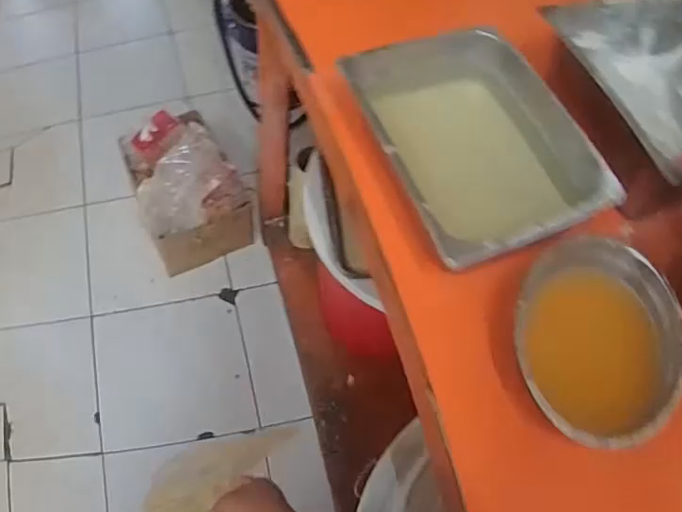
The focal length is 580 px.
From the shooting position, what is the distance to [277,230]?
159.4cm

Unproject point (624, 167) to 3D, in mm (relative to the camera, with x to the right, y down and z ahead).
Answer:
(400, -99, 722)

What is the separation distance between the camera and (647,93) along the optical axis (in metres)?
0.833

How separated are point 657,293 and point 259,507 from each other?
0.496 metres

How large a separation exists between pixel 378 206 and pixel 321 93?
0.212 metres

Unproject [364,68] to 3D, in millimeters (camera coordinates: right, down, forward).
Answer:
(39, -236, 725)

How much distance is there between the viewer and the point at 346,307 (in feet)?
4.626

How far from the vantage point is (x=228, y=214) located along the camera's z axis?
1.497 m

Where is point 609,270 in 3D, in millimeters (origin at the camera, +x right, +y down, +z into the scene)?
(302, 25, 591)

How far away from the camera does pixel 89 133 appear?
5.903 ft

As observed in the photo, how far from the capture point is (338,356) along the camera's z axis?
1377 millimetres

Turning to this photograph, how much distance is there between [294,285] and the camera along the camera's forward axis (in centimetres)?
151.8

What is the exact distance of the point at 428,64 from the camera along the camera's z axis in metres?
0.749

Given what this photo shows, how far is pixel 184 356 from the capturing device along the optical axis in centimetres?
144.7
